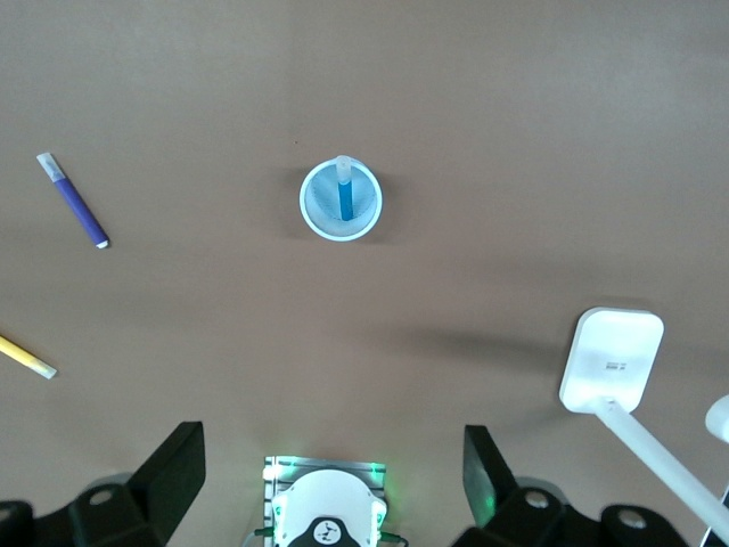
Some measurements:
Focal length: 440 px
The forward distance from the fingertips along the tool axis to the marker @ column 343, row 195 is 38.4cm.
